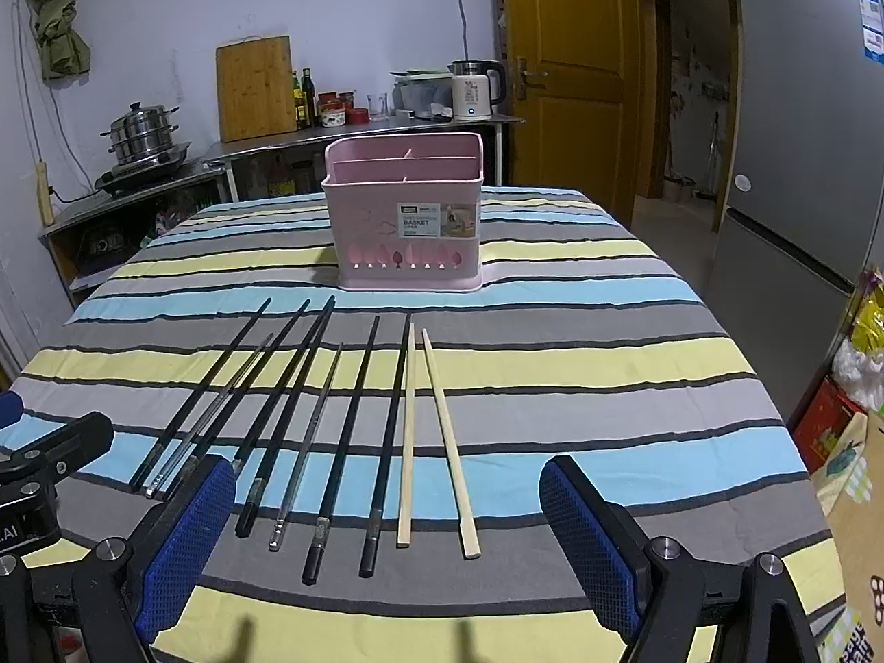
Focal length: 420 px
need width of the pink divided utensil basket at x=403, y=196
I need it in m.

Around 0.139 m.

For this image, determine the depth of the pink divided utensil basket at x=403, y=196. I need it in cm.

Around 35.5 cm.

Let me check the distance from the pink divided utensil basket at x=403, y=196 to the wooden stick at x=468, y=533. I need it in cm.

Around 27.8 cm.

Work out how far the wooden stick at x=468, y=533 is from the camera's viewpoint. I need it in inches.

Around 8.0 in.

